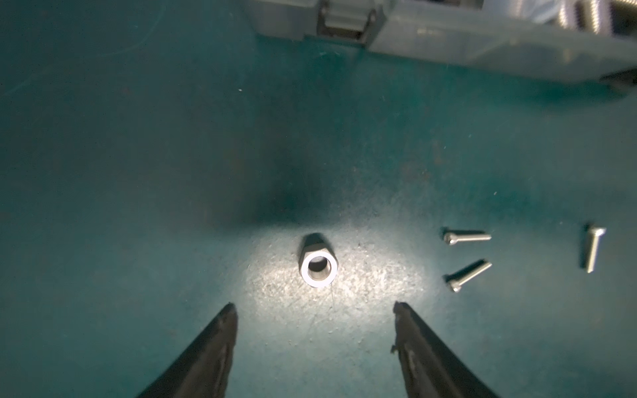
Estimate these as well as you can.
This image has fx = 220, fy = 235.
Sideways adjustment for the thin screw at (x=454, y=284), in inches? 4.2 inches right.
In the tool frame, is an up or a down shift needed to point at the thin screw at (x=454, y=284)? Down.
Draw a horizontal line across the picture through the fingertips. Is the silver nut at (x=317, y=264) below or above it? Above.
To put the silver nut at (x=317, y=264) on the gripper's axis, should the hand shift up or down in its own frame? Down.
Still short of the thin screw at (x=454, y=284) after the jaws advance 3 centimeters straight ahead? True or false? True.
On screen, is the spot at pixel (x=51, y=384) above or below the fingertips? Below.
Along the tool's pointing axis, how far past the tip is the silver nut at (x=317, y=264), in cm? About 5.6 centimeters.
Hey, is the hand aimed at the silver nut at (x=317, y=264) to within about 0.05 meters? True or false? True.
